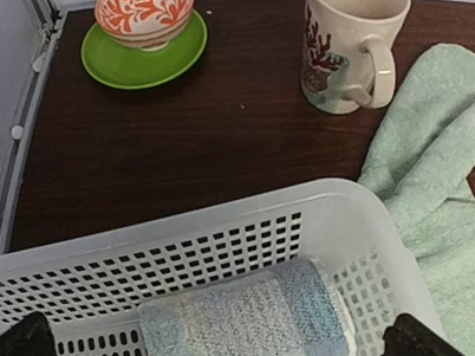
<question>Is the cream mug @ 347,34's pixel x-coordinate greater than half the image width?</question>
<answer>Yes</answer>
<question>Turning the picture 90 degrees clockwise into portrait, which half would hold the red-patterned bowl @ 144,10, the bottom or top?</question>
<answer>Top</answer>
